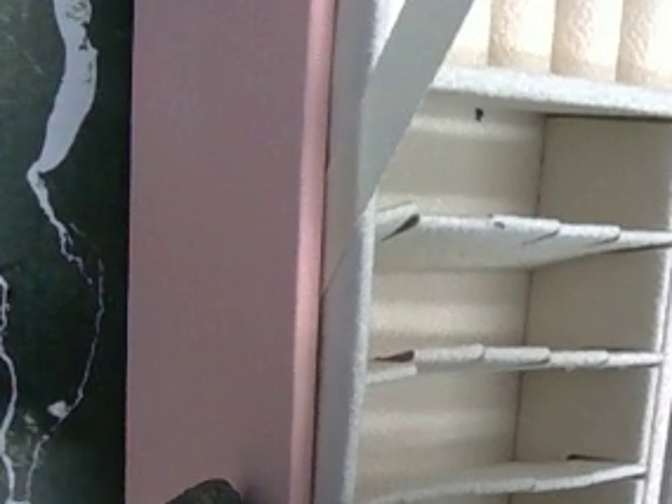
The spot at (x=307, y=415) sits 13.3cm from the camera.
The spot at (x=361, y=114) sits 12.3cm from the camera.
The spot at (x=637, y=100) sits 15.3cm from the camera.
The spot at (x=310, y=286) sits 13.1cm from the camera.
The spot at (x=107, y=29) sits 19.5cm from the camera.
The spot at (x=293, y=107) sits 13.1cm from the camera.
The range from the camera to the spot at (x=227, y=352) is 15.2cm.
